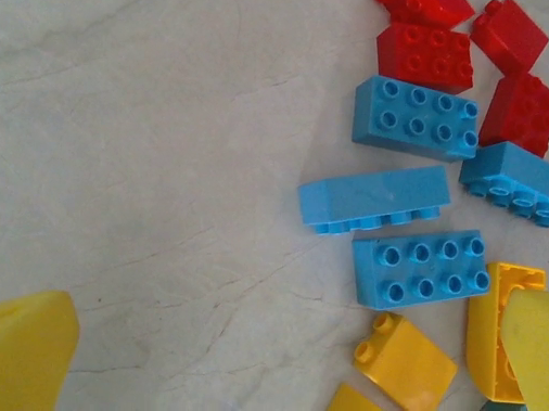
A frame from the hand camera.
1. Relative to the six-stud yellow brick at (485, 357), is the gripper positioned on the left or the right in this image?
left
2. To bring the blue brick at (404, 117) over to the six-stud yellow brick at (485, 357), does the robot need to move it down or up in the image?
down
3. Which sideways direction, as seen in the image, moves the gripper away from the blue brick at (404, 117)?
left
